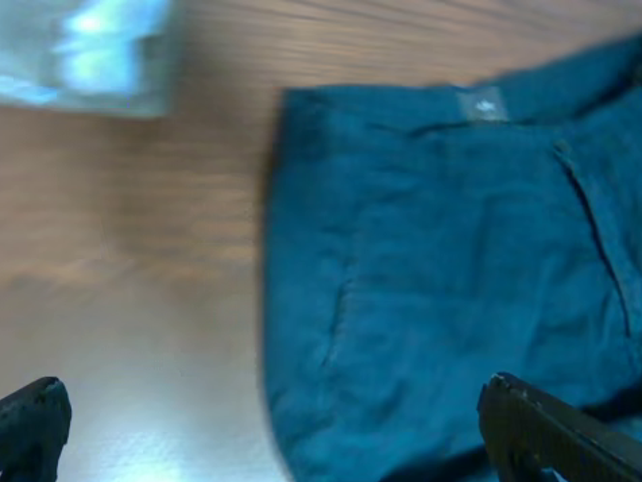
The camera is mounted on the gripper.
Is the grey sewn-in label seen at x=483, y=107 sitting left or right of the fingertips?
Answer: Right.
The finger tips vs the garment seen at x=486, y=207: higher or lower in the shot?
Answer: The finger tips are lower in the shot.
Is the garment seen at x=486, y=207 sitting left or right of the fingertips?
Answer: Right.
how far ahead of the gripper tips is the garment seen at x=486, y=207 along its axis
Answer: Roughly 9.7 inches ahead of the tips.
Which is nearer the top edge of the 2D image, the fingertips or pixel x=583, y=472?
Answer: The fingertips are closer to the top edge than pixel x=583, y=472.
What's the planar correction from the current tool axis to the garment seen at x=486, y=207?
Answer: Shift 6.4 inches right and 2.0 inches down.
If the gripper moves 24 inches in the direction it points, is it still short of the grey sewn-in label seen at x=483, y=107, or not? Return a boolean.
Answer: false
